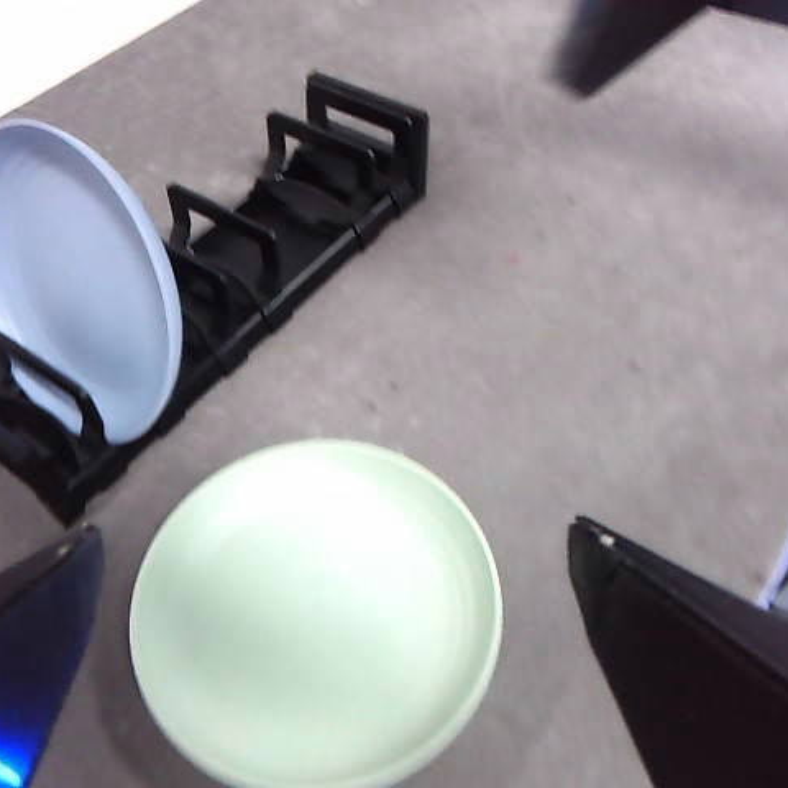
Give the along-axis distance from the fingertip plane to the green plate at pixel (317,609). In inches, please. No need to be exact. About 9 in
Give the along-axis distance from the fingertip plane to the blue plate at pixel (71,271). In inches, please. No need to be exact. About 14 in
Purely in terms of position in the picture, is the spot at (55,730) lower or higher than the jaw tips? Lower
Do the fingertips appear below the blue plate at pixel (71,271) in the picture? Yes
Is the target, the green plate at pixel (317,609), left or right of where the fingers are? Left
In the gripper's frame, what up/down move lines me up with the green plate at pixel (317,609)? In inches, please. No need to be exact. 7 in down
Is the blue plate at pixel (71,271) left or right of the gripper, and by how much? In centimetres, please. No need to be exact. 17 cm to the left
